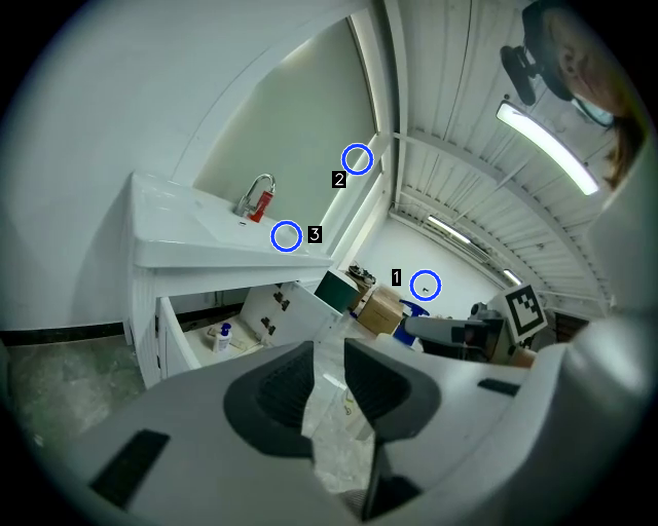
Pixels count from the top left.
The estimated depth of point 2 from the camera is one hundred eighty-five centimetres.
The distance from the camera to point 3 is one hundred two centimetres.
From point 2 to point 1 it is four hundred fourteen centimetres.
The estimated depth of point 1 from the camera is four hundred thirty-two centimetres.
